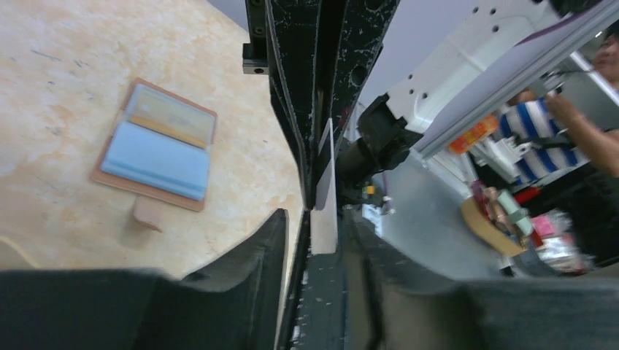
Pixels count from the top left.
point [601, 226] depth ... 397.5 cm.
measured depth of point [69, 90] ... 31.6 cm.
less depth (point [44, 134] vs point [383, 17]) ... Point [383, 17].
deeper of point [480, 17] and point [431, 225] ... Point [431, 225].
